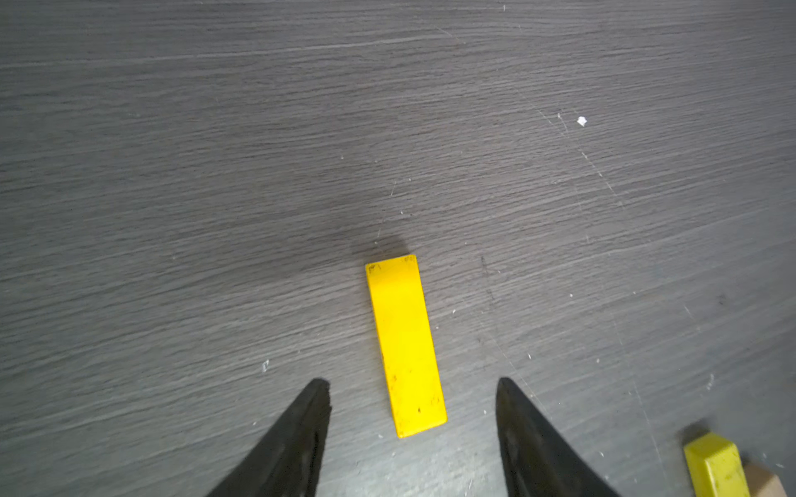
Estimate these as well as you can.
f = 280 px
Could you tell me the width of the yellow block at pixel (394, 276)?
About 2.7 centimetres
Checking: how far is the yellow block at pixel (394, 276) from my camera right now?
About 14.6 centimetres
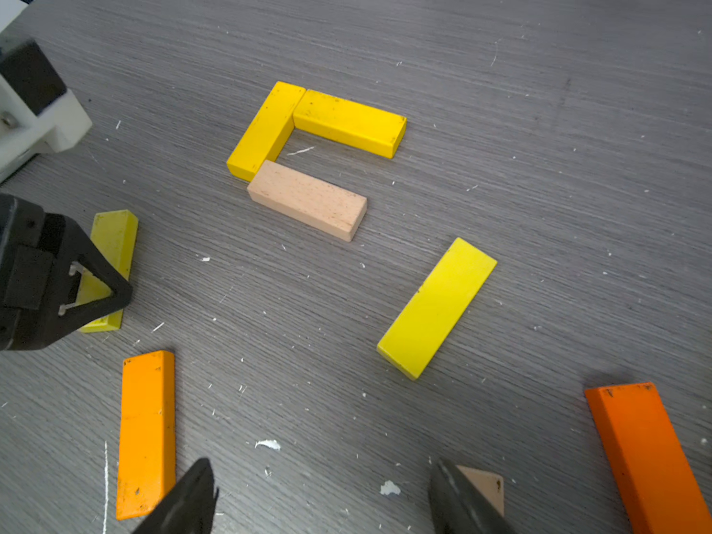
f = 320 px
Checking: how far is the short yellow block at pixel (352, 124) from my camera right now?
About 25.8 centimetres
